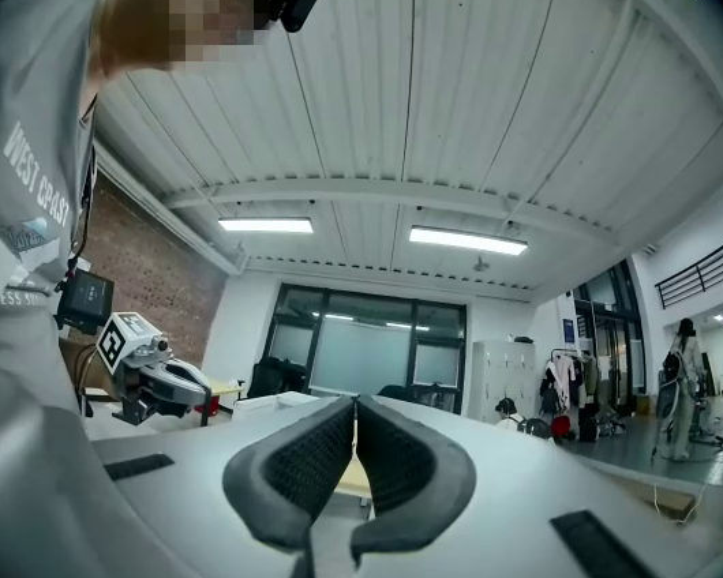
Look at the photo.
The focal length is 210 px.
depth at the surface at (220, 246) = 3.51 metres
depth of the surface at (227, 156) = 1.71 metres
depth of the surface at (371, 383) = 3.39 metres
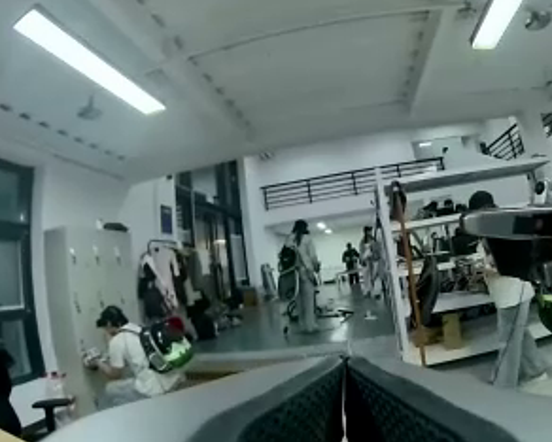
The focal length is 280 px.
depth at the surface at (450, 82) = 2.54 metres
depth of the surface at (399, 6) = 1.55 metres
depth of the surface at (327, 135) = 3.28 metres
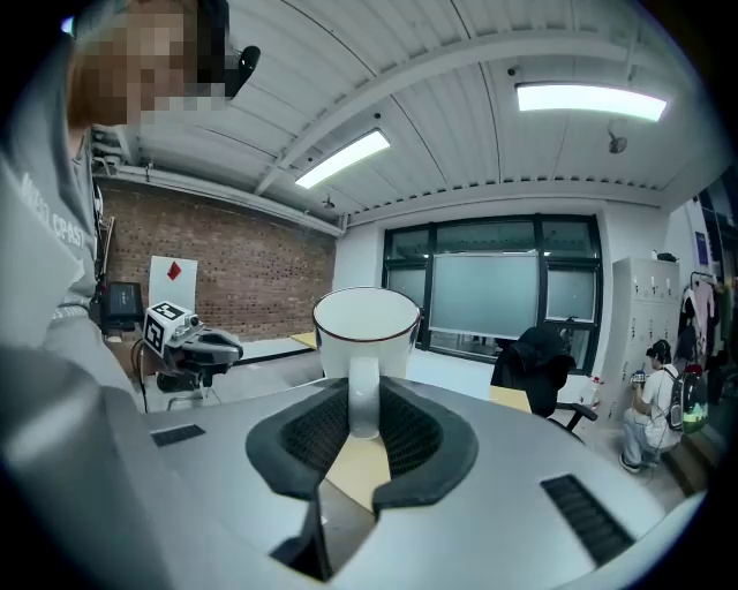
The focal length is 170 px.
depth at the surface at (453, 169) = 1.83 metres
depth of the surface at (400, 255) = 3.35 metres
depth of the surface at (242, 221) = 2.34 metres
